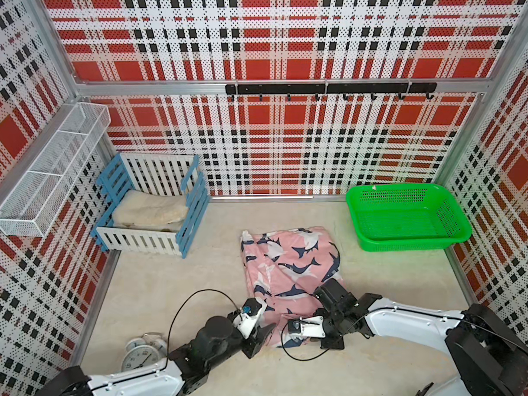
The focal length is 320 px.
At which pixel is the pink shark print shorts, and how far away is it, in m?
(284, 270), 1.032 m
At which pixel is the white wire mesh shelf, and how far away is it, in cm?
(34, 202), 70.5 cm
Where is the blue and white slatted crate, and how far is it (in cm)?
(151, 201), 117.5 cm
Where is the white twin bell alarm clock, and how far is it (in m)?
(144, 351), 0.832 m
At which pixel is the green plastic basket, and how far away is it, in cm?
(395, 217), 118.3 cm
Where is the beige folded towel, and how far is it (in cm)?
(135, 208), 114.0 cm
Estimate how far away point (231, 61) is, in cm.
87.5
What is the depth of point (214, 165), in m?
1.187
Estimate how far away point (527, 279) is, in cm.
81.9
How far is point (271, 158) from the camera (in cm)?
116.5
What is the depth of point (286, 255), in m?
1.069
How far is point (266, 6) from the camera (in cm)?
77.4
